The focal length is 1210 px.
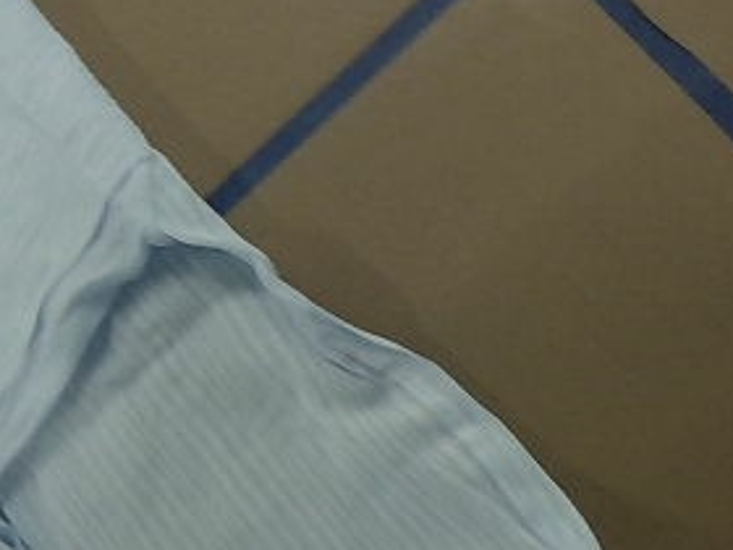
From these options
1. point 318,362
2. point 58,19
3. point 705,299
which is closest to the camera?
point 705,299

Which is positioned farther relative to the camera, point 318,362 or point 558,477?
point 318,362

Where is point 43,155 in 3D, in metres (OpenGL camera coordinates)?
(-0.114, 0.042, -0.428)

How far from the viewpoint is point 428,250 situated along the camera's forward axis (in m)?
0.38

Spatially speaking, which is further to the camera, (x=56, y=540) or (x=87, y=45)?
(x=87, y=45)

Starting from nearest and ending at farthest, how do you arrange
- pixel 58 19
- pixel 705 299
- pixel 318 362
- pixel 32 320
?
pixel 705 299, pixel 318 362, pixel 32 320, pixel 58 19

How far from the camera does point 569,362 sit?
36.1 cm

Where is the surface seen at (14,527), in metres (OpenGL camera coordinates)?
(-0.118, -0.085, -0.407)

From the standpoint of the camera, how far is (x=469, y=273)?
377 millimetres

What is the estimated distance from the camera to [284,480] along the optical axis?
1.243ft

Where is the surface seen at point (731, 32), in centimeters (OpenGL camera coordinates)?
(11.0, 7.3, -36.6)

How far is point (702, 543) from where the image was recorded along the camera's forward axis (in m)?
0.34

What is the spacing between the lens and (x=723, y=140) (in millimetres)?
360

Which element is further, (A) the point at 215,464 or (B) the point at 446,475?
(A) the point at 215,464

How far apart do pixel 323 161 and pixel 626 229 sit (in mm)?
103

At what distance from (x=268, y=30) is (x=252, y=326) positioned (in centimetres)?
10.5

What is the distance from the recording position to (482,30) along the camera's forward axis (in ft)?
1.29

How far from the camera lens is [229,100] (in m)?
0.42

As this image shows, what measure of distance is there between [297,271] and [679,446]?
0.13 m

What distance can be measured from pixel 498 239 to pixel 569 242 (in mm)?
22

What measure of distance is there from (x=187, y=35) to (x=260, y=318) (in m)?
0.11

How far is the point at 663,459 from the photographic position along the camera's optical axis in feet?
1.14
